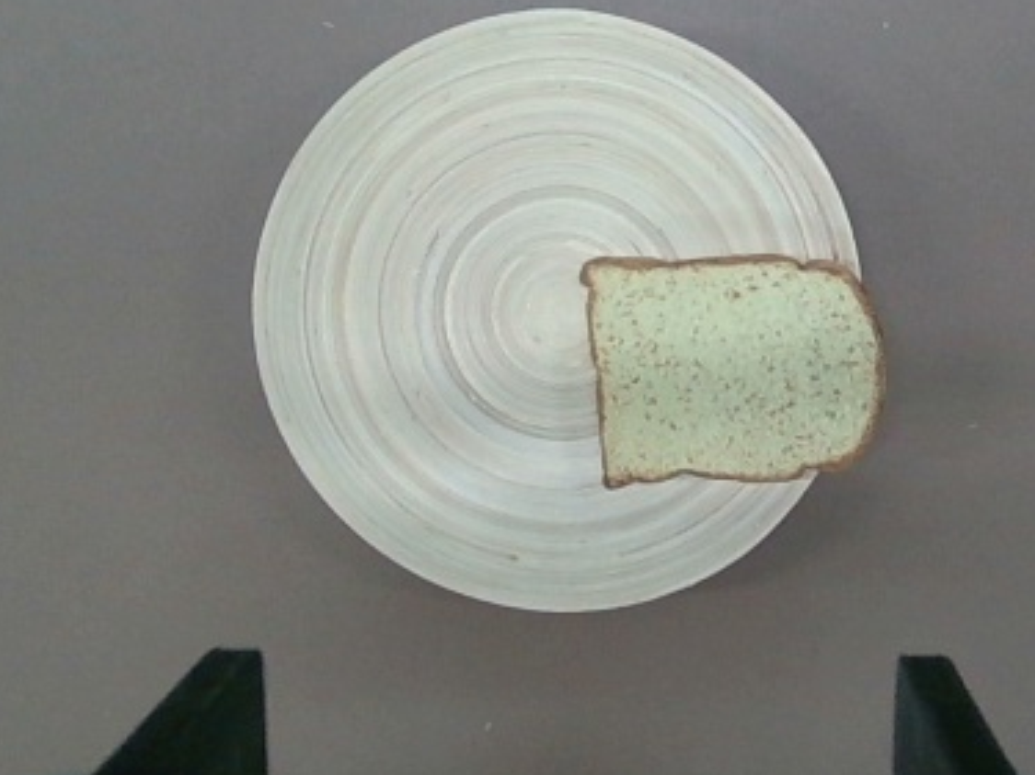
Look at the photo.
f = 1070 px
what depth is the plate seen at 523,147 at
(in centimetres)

Around 53 centimetres.

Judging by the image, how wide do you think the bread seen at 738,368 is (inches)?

Around 6 inches.

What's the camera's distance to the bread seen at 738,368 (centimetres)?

Around 52 centimetres.

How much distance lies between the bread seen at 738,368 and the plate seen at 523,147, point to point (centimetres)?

Around 15 centimetres.

